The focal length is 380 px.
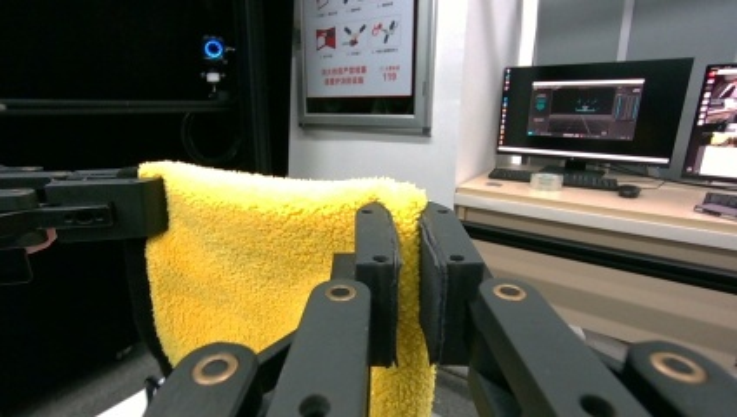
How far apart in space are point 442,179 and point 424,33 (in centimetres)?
49.5

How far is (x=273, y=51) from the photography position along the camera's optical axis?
55.10 inches

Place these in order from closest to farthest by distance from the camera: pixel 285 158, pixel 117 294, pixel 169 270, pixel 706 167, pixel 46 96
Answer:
pixel 169 270, pixel 46 96, pixel 706 167, pixel 117 294, pixel 285 158

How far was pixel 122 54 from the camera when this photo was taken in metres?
1.137

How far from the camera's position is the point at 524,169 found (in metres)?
1.628

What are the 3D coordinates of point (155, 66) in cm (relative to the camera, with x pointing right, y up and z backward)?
(-69.1, 46.0, -122.1)

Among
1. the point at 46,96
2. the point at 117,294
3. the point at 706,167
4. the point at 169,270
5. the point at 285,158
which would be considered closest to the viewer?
the point at 169,270

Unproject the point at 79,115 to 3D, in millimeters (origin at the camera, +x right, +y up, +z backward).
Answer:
(-844, 271, -1095)

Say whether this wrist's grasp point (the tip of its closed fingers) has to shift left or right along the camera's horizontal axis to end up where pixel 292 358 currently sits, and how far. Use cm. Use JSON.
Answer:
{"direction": "left", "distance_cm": 1.9}

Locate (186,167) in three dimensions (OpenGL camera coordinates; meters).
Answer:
(-0.079, 0.018, -0.164)

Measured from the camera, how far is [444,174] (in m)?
1.343

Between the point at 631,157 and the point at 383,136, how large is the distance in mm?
899

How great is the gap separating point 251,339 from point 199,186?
6.8 centimetres

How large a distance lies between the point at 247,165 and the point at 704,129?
5.157 feet

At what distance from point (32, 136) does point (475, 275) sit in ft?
4.403

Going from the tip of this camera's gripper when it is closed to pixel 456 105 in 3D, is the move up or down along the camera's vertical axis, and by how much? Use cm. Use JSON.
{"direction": "up", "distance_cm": 35.2}

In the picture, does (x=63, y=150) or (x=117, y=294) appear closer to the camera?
(x=63, y=150)

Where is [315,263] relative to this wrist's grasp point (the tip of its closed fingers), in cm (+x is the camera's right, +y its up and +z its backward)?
(-2.6, -1.2, -1.2)

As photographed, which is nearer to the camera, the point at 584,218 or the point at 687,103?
the point at 584,218

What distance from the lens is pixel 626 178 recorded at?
1.412 metres

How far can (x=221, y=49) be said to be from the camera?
1.337 metres

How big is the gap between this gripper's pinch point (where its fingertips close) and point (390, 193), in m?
0.012

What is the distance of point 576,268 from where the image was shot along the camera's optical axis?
1.188 m

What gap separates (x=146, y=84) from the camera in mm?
1209

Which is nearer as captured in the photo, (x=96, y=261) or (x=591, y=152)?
(x=96, y=261)

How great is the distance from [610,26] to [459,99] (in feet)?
2.575

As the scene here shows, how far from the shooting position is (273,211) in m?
0.128
